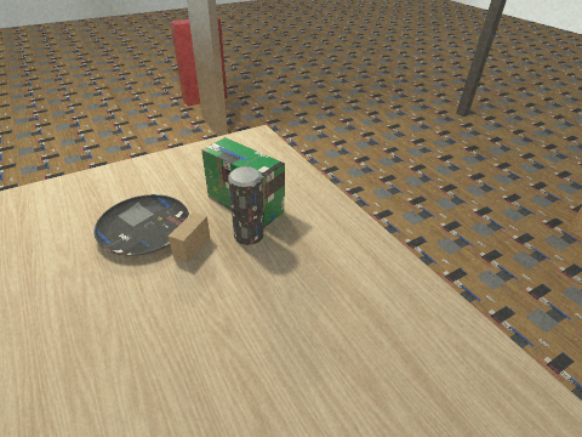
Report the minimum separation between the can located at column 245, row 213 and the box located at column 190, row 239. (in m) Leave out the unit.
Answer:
0.042
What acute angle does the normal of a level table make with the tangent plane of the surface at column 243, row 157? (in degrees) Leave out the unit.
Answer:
90
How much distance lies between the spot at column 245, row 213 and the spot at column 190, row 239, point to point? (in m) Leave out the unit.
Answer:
0.100
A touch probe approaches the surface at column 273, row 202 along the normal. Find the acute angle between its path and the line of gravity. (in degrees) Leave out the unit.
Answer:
90
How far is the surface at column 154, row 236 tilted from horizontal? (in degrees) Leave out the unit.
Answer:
0
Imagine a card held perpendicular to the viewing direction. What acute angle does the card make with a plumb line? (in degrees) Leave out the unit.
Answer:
40
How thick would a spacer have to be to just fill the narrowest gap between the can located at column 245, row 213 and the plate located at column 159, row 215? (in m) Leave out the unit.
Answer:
0.083
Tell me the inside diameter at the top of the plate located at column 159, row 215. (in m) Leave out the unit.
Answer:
0.159
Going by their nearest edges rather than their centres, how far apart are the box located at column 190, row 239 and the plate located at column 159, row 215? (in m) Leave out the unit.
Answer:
0.009
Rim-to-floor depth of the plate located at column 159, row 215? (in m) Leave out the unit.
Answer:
0.013
